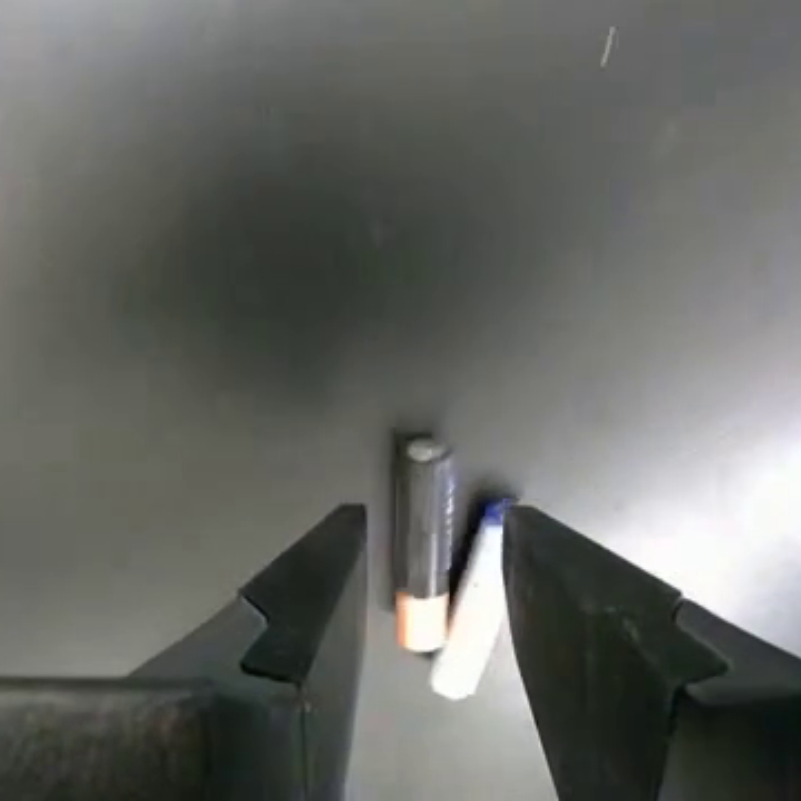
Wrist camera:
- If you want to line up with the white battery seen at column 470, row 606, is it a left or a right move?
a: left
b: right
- b
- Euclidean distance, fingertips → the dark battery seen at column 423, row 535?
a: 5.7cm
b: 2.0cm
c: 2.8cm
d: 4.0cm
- d
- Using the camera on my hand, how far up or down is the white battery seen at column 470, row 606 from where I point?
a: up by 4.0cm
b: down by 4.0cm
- b
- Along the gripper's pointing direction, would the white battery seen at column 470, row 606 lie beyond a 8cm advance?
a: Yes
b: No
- b
